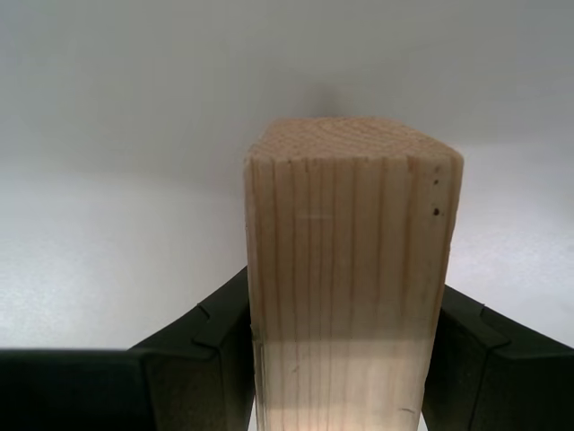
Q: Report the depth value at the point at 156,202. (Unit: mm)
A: 140
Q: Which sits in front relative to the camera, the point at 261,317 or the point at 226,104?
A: point at 261,317
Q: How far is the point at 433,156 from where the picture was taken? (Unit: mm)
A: 54
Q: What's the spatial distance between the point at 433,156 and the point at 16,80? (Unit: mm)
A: 145
